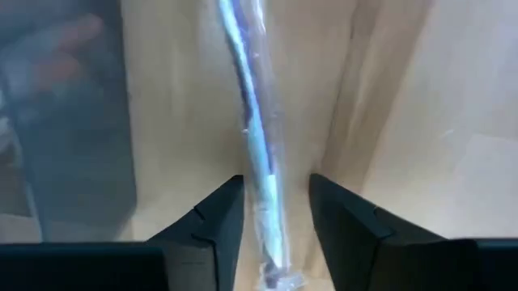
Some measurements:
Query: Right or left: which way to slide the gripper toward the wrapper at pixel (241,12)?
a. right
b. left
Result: b
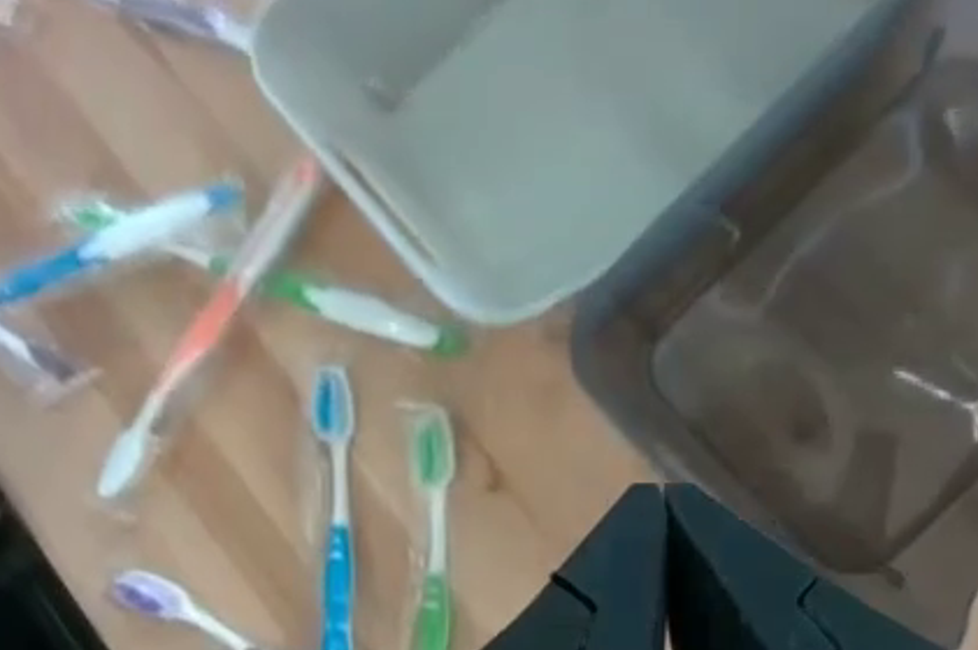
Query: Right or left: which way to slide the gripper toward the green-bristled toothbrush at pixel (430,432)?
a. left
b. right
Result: a
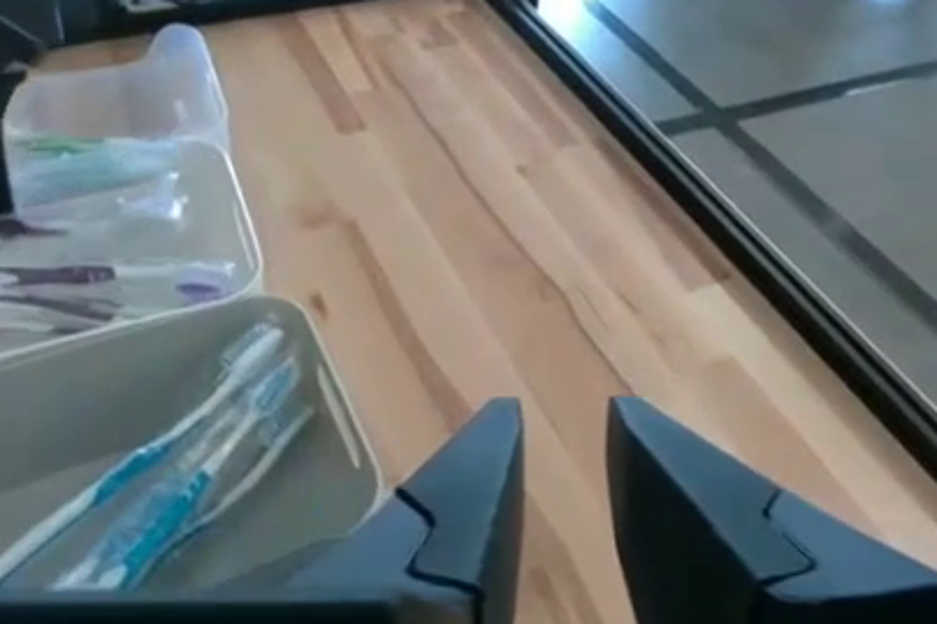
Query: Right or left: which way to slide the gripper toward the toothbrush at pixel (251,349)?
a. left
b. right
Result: a
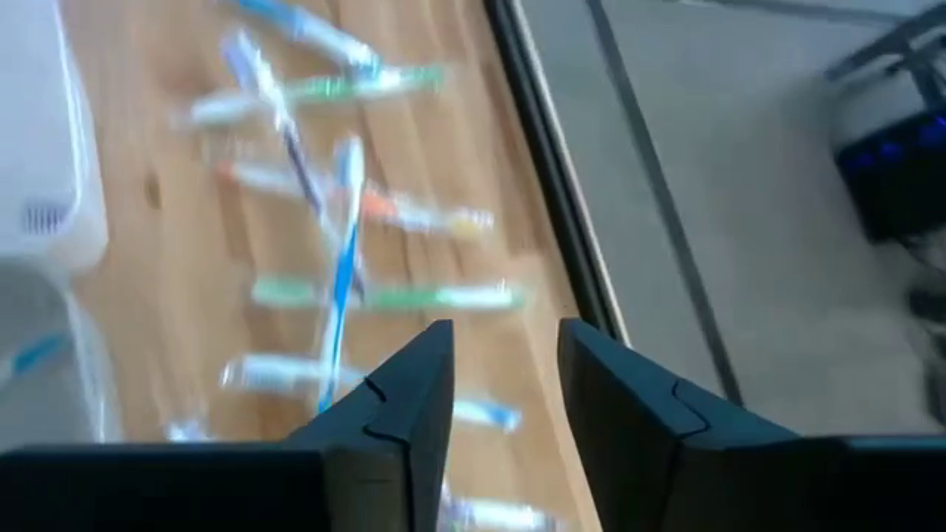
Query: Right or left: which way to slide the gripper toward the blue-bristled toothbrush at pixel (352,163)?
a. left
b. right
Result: a
